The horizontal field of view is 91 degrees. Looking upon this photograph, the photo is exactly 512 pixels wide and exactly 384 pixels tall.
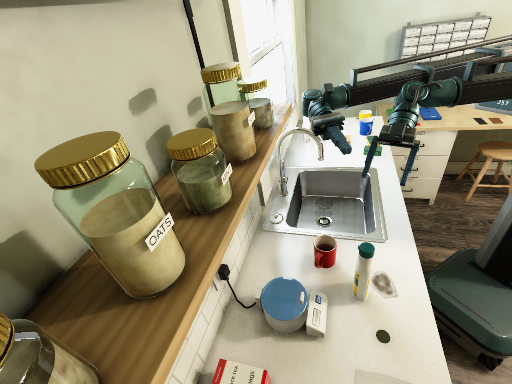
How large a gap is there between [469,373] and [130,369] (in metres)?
1.824

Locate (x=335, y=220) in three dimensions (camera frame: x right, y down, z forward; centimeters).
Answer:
(41.9, 15.0, 132.2)

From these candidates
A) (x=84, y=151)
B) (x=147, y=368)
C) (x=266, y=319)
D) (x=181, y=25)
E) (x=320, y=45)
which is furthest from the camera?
(x=320, y=45)

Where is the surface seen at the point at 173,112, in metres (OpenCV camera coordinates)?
(-0.177, -0.170, 0.537)

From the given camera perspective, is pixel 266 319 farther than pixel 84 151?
Yes

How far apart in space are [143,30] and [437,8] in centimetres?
240.2

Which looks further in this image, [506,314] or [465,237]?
[465,237]

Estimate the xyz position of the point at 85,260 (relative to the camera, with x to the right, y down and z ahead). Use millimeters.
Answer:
(-235, 94, 345)

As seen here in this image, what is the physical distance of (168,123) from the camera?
1.715 feet

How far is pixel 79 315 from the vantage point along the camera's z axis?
27.8 cm

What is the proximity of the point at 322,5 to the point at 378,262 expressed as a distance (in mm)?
2149

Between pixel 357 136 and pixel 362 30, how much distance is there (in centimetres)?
109.6

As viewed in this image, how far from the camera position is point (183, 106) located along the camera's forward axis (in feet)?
1.867

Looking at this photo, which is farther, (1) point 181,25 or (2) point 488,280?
(2) point 488,280

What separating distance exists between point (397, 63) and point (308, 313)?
0.779 metres

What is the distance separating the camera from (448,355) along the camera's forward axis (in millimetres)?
1388

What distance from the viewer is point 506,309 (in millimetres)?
1292

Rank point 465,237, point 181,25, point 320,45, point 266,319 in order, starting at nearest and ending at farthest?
point 181,25
point 266,319
point 465,237
point 320,45

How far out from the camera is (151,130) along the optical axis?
1.565 feet

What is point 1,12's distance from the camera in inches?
10.33

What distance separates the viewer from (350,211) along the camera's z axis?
4.454ft

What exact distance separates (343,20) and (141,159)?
233.4 cm

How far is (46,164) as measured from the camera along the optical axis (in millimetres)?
193
